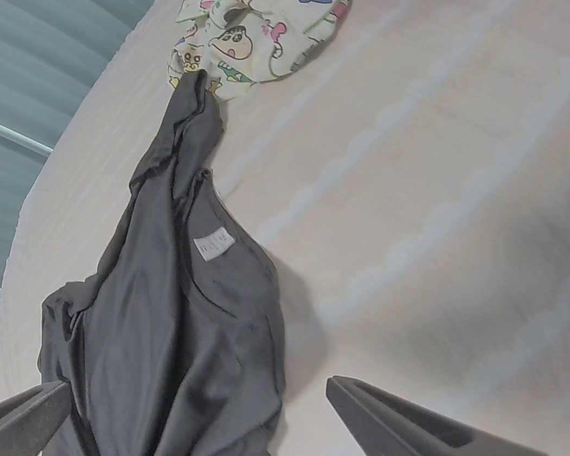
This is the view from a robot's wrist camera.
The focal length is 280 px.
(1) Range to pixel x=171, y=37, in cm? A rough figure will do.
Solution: about 53 centimeters
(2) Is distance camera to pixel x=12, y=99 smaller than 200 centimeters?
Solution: yes
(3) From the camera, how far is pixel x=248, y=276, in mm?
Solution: about 207 millimeters
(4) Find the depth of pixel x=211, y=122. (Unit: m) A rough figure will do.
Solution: about 0.28 meters
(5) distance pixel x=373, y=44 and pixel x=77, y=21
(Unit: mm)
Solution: about 1497 millimeters
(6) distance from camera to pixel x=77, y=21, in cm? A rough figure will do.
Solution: about 93 centimeters
